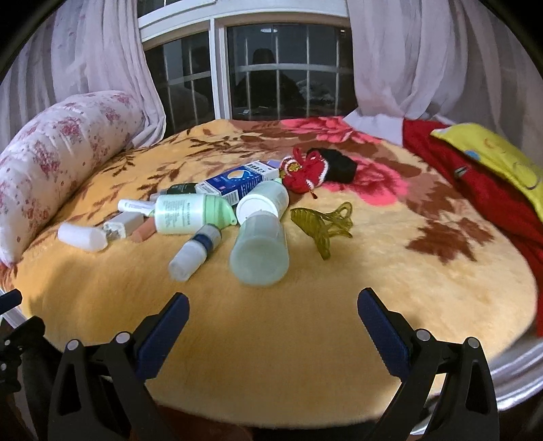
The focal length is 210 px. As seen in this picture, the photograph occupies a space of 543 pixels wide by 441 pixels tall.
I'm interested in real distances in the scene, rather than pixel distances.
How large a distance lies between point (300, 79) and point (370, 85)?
29.3cm

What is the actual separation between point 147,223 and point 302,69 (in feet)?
2.38

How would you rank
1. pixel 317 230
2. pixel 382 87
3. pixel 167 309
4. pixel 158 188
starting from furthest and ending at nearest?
pixel 382 87 > pixel 158 188 > pixel 317 230 > pixel 167 309

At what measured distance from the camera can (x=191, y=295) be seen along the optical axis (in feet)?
0.46

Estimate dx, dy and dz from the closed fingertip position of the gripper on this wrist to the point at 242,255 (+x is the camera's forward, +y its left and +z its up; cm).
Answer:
(1.2, 2.2, 2.3)

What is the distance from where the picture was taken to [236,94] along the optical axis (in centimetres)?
64.7

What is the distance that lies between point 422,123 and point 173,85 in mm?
888

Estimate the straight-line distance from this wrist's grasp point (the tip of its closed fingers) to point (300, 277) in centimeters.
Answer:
3.4

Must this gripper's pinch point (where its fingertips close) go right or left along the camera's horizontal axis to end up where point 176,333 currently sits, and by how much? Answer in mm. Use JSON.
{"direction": "left", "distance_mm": 48}

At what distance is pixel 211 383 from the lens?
0.10 m

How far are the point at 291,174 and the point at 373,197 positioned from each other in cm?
13.2

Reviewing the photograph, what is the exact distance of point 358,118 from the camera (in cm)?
54.0

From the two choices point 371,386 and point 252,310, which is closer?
point 371,386

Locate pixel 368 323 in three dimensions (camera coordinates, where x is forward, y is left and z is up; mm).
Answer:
(91, -48, -45)

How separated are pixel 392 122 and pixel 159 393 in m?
0.71

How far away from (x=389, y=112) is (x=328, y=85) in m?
0.28

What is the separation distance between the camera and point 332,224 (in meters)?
0.20

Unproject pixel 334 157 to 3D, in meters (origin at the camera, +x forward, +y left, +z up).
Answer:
(0.302, -0.095, 0.121)

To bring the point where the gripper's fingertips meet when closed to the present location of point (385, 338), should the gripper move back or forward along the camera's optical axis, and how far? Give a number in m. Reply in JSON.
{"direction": "back", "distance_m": 0.056}

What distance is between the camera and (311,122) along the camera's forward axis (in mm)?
586

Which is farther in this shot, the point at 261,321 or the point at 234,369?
the point at 261,321

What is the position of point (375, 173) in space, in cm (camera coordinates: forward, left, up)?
(34.7, -19.2, 11.5)

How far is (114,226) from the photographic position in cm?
21.0

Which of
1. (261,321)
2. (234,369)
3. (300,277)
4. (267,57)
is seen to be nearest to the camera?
(234,369)

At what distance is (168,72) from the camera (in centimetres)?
55.7

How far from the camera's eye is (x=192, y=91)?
62.6 cm
